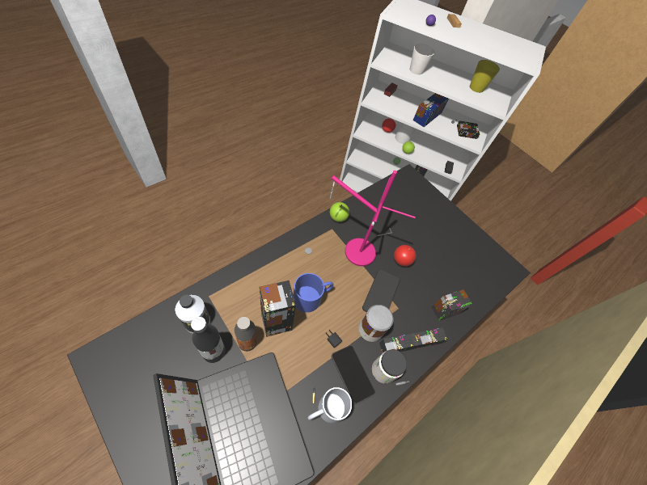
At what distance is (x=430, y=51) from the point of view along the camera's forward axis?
4.796ft

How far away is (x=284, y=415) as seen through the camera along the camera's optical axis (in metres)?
0.855

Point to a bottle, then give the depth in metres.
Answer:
(246,334), 0.832 metres

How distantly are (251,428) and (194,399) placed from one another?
0.508ft

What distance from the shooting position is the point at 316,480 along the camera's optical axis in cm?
134.3

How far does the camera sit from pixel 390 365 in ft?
2.831

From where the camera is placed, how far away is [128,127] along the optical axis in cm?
163.8

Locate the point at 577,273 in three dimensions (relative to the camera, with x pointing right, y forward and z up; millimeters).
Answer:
(1508, 2039, -185)

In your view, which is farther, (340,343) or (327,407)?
(340,343)

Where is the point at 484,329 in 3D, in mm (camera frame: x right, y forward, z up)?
(832, 1773, -448)

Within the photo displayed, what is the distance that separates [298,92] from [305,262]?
1.928 metres

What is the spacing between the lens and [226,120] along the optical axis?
234.5cm

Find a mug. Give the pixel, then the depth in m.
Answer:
[309,291], 1.049 m

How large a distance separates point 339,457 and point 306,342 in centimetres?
73.5

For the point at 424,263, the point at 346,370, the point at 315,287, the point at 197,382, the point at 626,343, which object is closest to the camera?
the point at 626,343

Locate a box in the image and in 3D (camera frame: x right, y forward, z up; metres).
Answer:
(451, 305), at (0.369, 0.990, -0.180)

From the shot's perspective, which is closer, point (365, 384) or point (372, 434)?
point (365, 384)

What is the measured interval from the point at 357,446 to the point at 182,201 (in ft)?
4.998

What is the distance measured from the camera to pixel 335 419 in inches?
31.45

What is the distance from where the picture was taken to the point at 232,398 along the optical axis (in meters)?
0.861
